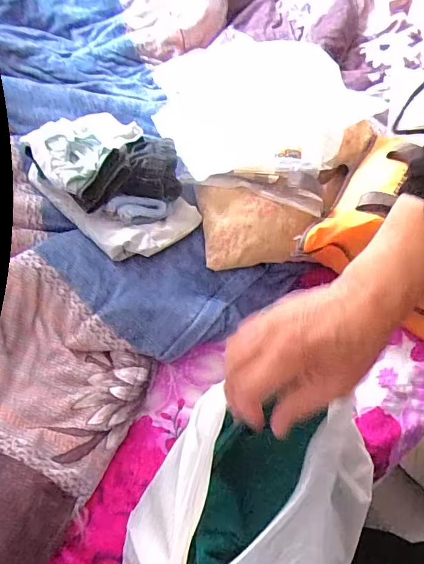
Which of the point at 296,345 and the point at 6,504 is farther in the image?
the point at 6,504

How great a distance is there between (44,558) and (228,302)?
439 millimetres

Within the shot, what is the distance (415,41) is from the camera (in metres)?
1.19

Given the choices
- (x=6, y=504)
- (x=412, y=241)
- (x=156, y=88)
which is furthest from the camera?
(x=156, y=88)

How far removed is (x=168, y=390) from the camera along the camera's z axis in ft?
2.37

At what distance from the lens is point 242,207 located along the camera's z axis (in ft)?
2.51

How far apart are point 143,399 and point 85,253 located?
0.842 feet

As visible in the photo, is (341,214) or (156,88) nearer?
(341,214)

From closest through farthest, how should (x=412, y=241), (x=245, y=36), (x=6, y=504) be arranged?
(x=412, y=241) → (x=6, y=504) → (x=245, y=36)

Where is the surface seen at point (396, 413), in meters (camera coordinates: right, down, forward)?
(0.299, 0.214, 0.731)

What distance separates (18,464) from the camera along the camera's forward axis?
1.878 ft

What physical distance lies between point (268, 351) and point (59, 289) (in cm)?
48.7

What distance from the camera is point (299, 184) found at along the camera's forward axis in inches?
28.95

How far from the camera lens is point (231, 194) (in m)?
0.78

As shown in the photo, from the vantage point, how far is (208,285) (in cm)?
75.3

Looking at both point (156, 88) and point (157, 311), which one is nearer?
point (157, 311)

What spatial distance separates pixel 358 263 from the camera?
1.122ft

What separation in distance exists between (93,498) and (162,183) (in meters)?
0.48

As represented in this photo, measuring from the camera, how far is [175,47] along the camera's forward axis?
1112 millimetres

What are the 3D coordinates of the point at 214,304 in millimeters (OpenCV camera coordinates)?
(4, 37, 735)

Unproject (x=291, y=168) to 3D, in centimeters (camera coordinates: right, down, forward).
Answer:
(13.4, -19.3, 76.3)

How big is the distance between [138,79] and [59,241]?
0.53 metres

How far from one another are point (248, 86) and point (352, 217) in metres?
0.55
